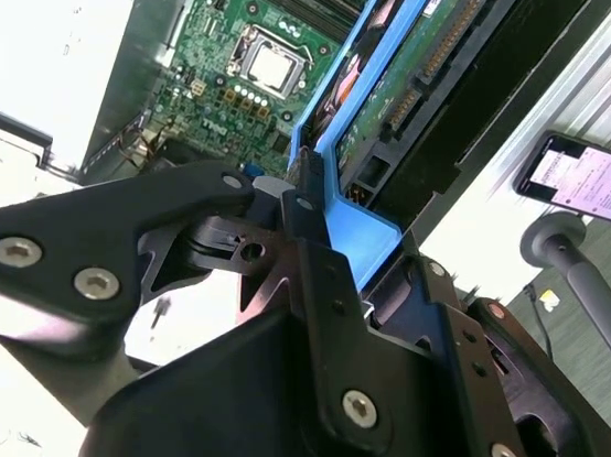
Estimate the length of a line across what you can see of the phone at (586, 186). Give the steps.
Actual span ≈ 8.1 cm
Edges: (579, 212), (599, 146)
Span in pixels = √((599 − 579)² + (212 − 146)²) = 69 px
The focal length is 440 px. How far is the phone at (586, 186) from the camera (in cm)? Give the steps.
Depth = focal length × actual span / span in pixels = 440 × 8.1 / 69 = 51.7 cm
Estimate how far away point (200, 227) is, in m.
0.10
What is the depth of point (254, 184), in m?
0.12
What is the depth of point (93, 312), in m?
0.06
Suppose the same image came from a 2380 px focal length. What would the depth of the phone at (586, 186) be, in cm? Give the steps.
Depth = focal length × actual span / span in pixels = 2380 × 8.1 / 69 = 279.4 cm
